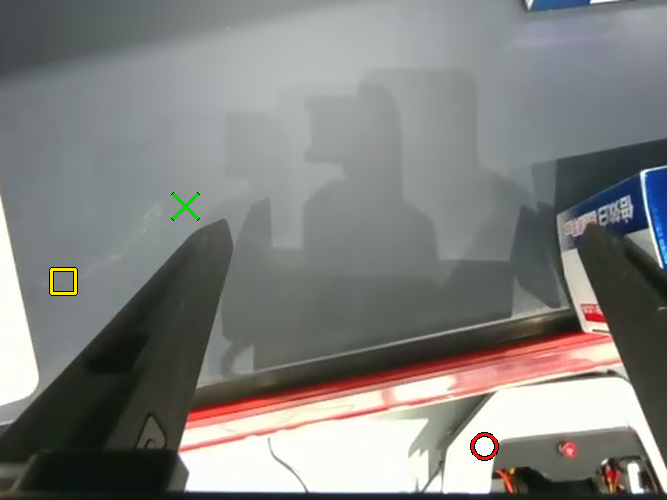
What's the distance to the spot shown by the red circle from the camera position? 75.3 cm
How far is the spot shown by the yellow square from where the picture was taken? 18.3 cm
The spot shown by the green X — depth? 18.1 cm
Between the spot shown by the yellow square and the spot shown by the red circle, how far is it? 75.3 cm
